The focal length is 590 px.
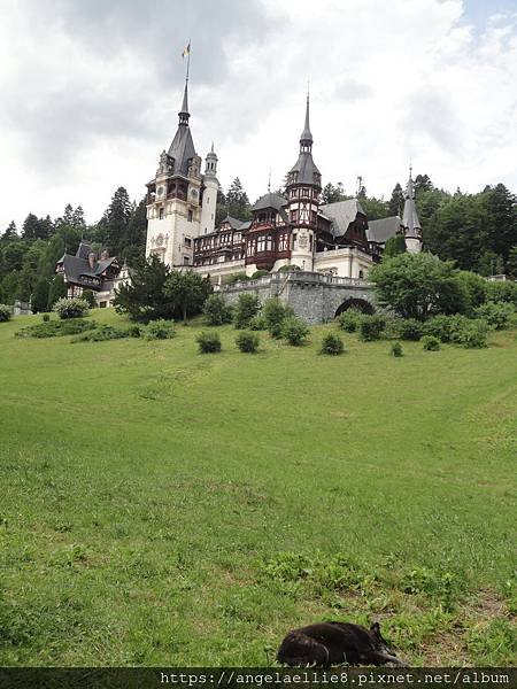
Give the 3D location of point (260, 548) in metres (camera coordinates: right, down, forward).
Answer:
(0.03, 3.97, 11.44)

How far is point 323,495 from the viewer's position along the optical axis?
16031mm

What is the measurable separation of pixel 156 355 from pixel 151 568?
122ft

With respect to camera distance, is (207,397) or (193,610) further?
(207,397)

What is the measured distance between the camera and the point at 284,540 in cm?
1200

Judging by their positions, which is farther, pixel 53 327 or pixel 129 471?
pixel 53 327

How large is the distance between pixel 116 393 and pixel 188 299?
93.6ft

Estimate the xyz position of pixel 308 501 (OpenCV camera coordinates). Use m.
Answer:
(1.30, 4.09, 15.31)

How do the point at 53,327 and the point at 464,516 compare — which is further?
the point at 53,327

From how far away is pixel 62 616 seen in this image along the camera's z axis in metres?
7.48

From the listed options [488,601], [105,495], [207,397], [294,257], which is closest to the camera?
[488,601]

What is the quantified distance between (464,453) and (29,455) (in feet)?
54.4

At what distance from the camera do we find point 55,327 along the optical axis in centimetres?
6181

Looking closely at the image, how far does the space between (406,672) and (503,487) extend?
13.8m

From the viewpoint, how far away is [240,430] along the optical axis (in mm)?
26234

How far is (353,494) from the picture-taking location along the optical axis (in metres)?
16.4

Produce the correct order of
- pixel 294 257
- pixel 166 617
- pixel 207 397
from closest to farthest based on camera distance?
pixel 166 617 → pixel 207 397 → pixel 294 257

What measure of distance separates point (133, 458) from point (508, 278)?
6673cm

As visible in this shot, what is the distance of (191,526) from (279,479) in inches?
218

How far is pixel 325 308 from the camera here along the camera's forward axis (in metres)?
58.4

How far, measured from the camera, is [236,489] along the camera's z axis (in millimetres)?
15922

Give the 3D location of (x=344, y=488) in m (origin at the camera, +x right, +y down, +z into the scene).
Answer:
(2.47, 4.15, 16.91)

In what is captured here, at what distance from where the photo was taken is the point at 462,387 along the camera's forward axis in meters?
33.8
